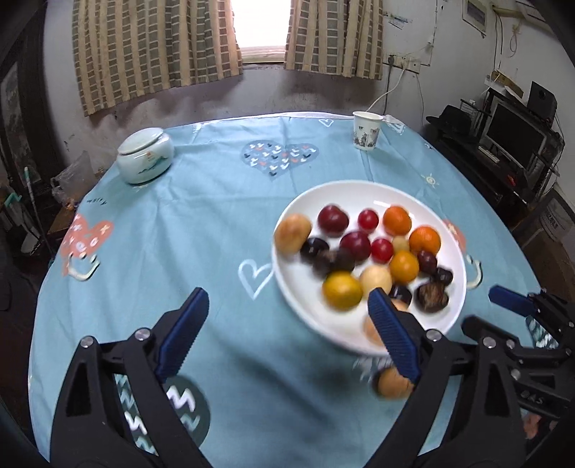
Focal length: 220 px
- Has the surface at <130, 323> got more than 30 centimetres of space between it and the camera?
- No
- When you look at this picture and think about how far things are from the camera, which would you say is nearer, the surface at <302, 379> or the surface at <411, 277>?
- The surface at <302, 379>
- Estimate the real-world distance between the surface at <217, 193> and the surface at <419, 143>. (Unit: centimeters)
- Around 52.5 centimetres
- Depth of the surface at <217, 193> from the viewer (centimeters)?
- Around 35.6 centimetres
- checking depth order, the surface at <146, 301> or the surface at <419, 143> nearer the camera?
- The surface at <146, 301>
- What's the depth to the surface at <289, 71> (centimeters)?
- Around 86.2 centimetres
